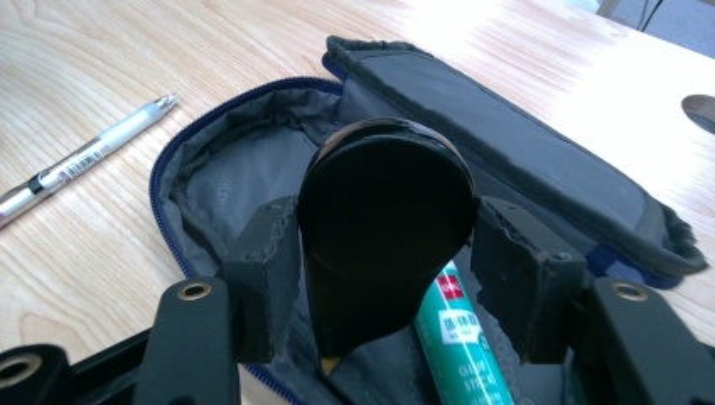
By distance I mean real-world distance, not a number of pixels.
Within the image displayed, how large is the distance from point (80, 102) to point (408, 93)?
0.707 feet

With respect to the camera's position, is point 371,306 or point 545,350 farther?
point 371,306

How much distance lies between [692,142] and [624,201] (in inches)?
5.33

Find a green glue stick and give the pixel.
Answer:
[459,346]

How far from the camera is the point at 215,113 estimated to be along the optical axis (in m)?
0.181

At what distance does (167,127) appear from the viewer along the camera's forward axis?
232mm

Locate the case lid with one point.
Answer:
(506, 135)

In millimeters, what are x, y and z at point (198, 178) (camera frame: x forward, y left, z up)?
(183, 79, 12)

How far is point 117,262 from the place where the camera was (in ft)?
0.589

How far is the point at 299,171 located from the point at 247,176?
0.094 feet

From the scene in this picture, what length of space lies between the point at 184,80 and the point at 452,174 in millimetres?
237

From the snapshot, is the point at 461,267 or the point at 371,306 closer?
the point at 371,306

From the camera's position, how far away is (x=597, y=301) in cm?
6.1

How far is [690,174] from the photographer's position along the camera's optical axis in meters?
0.238

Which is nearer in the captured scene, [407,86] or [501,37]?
[407,86]

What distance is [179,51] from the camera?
0.907 feet

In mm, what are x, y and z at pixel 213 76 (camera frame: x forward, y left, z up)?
(262, 103, 90)

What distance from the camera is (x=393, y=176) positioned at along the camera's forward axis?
8.8cm

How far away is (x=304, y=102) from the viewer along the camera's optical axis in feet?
0.707
